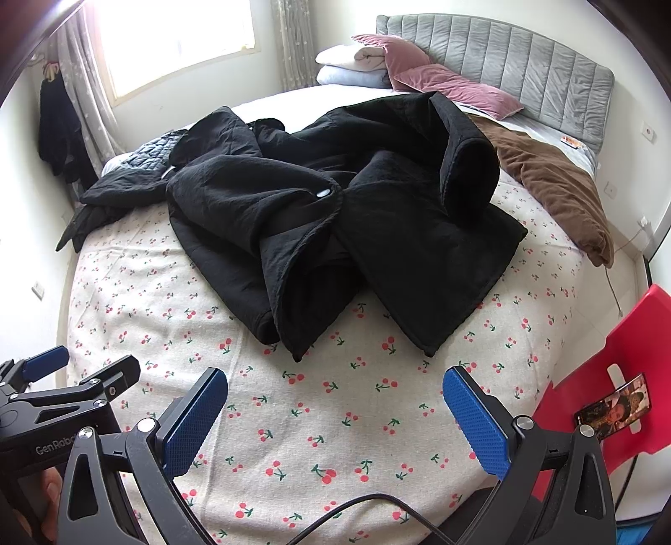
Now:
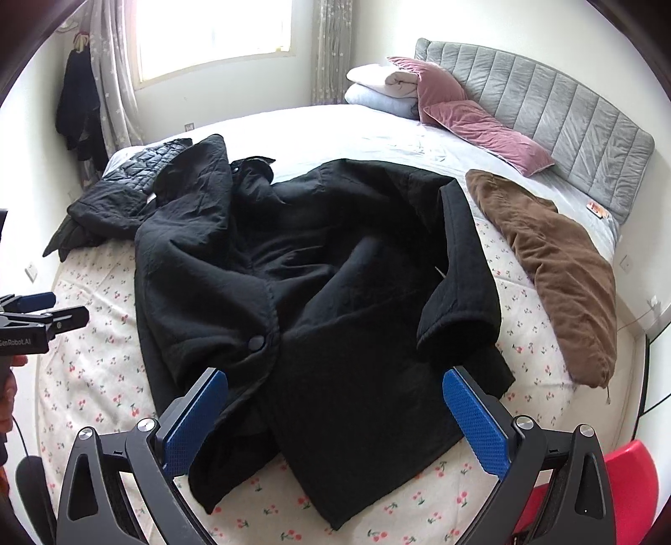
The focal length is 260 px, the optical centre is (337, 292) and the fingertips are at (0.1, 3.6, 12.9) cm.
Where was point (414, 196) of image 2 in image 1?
[410, 113]
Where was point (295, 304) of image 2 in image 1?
[343, 180]
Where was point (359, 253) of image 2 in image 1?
[378, 156]
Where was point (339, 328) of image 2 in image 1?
[382, 185]
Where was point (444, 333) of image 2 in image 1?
[458, 178]
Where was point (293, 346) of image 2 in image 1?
[353, 194]
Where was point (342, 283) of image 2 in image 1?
[373, 167]
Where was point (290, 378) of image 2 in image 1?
[357, 213]
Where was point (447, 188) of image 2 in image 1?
[435, 96]
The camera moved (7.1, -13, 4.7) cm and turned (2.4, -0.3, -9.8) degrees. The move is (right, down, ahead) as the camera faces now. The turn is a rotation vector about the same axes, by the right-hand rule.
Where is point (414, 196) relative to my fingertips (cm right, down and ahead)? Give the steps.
In image 1: (410, 113)
Lens distortion: too large to triangulate
Estimated depth ≈ 29.0 cm
Right of the camera ≈ 9.5 cm
Down from the camera ≈ -11.7 cm
From the fingertips = (right, down, depth) − fingertips = (9.5, -11.7, 29.0) − (0.1, 3.6, 12.9) = (9.4, -15.3, 16.1) cm
Between the fingers? no
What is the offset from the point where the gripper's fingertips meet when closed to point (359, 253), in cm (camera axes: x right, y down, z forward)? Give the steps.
In image 1: (378, 156)
Lens distortion: too large to triangulate
Estimated depth ≈ 33.3 cm
Right of the camera = (x − centre x) × depth ÷ focal length = (359 − 337) × 33.3 ÷ 260 = 2.8 cm
Down from the camera = (y − centre y) × depth ÷ focal length = (253 − 292) × 33.3 ÷ 260 = -5.0 cm
From the fingertips = (right, down, depth) − fingertips = (2.8, -5.0, 33.3) − (0.1, 3.6, 12.9) = (2.7, -8.6, 20.4) cm
Between the fingers? no
